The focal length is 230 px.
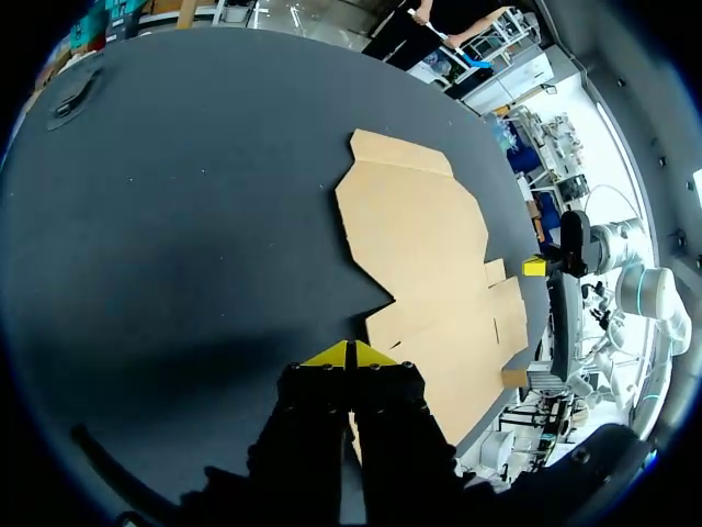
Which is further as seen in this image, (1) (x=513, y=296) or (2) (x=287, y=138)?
(1) (x=513, y=296)

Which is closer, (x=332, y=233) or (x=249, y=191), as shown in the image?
(x=249, y=191)

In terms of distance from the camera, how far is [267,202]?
16.2 centimetres

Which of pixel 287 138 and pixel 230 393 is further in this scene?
pixel 287 138

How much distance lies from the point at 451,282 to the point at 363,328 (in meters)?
0.130

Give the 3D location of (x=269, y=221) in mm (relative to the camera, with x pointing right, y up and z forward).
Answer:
(-61, 27, 160)

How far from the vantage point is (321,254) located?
0.176 meters

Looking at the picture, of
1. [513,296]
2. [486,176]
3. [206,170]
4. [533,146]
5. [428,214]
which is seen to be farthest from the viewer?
[533,146]

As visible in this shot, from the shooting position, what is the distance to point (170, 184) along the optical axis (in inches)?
4.84

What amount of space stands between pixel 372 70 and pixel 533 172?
4448 millimetres

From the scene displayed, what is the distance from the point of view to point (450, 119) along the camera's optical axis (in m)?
0.398

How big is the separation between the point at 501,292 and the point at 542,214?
423.8 centimetres

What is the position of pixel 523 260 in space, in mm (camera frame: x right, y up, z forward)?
(394, -6, 430)

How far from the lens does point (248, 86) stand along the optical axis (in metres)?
0.173

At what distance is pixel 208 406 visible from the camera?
10.5 centimetres

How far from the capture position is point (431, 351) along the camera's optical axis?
21.1cm

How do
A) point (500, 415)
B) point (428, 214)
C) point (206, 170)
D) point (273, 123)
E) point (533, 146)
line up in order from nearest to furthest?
point (206, 170) → point (273, 123) → point (428, 214) → point (500, 415) → point (533, 146)

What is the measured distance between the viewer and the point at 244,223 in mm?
149

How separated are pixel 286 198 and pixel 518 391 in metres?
2.003

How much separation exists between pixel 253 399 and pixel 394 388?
10.7cm

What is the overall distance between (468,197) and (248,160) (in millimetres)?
314

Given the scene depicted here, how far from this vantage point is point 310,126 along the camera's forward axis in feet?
0.657

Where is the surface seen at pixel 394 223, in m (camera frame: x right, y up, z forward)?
(0.040, 0.033, 0.220)
